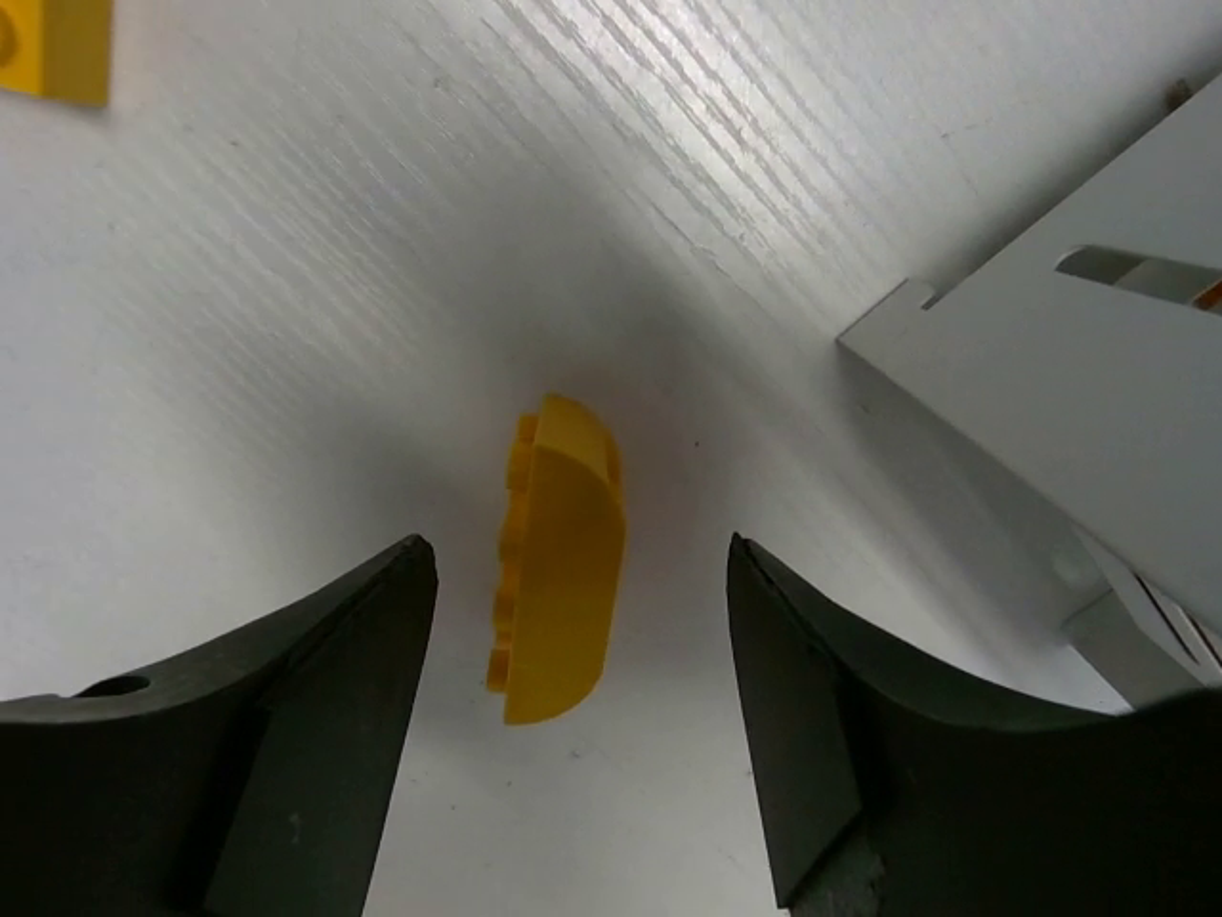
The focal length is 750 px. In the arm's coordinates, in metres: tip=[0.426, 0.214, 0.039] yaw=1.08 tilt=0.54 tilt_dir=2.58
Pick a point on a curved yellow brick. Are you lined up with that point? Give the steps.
Curved yellow brick: pixel (564, 575)
Going straight down, the gripper lands at: (580, 552)
Gap right in the picture ≈ -0.003 m
Gap up in the picture ≈ -0.001 m
Picture right, in the arm's axes = (cos(yaw), sin(yaw)) = (cos(1.08), sin(1.08)) = (0.471, 0.882)
Picture up, in the arm's axes = (-sin(yaw), cos(yaw)) = (-0.882, 0.471)
Move = gap right · picture right + gap up · picture up = -0.003 · (0.471, 0.882) + (-0.001) · (-0.882, 0.471) = (-0.001, -0.003) m
Target = tip + move = (0.426, 0.214) + (-0.001, -0.003) = (0.425, 0.211) m
Length of the move = √((-0.001)² + (-0.003)²) = 0.003 m
Lined up (within 0.02 m)? 0.003 < 0.02, so yes
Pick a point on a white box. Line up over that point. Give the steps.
White box: pixel (1070, 365)
Going straight down, the gripper lands at: (580, 552)
Gap right in the picture ≈ 0.066 m
Gap up in the picture ≈ 0.046 m
Picture right, in the arm's axes = (cos(yaw), sin(yaw)) = (cos(1.08), sin(1.08)) = (0.471, 0.882)
Picture up, in the arm's axes = (-sin(yaw), cos(yaw)) = (-0.882, 0.471)
Move = gap right · picture right + gap up · picture up = 0.066 · (0.471, 0.882) + 0.046 · (-0.882, 0.471) = (-0.009, 0.080) m
Target = tip + move = (0.426, 0.214) + (-0.009, 0.080) = (0.417, 0.294) m
Length of the move = √((-0.009)² + 0.080²) = 0.081 m
Lined up before the move (within 0.02 m)? 0.081 ≥ 0.02, so no
